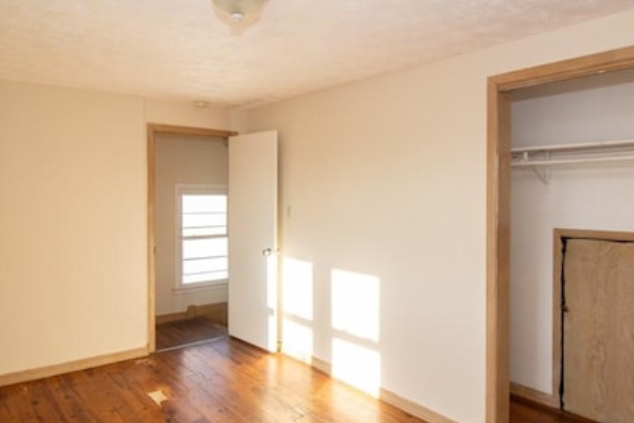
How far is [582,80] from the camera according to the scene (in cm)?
313

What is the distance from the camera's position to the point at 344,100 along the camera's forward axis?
3.97 metres

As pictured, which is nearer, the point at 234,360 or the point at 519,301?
the point at 519,301

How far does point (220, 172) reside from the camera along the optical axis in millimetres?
6373

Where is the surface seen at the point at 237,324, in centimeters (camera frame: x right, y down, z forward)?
(-83, 120, 514)

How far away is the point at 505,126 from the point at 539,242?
1.09 m

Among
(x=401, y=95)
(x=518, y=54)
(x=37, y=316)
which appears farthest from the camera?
(x=37, y=316)

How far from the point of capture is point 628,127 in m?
3.06

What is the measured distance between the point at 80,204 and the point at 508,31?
3.59 metres

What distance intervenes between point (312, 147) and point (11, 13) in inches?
92.2

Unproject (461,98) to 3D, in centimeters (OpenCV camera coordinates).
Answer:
(90, -70, 305)

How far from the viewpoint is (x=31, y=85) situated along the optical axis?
4081 millimetres

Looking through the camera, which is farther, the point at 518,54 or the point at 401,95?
the point at 401,95

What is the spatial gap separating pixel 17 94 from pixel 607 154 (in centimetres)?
436

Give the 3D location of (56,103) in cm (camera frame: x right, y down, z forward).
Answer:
(-211, -87, 420)

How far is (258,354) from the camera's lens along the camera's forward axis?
4652 mm

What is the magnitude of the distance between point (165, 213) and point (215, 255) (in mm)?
844

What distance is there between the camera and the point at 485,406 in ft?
9.37

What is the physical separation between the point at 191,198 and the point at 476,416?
4.38m

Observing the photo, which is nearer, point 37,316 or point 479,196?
point 479,196

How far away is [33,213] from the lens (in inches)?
162

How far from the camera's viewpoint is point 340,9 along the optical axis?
2388 mm

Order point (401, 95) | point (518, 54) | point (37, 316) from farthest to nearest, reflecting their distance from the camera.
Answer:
point (37, 316) → point (401, 95) → point (518, 54)
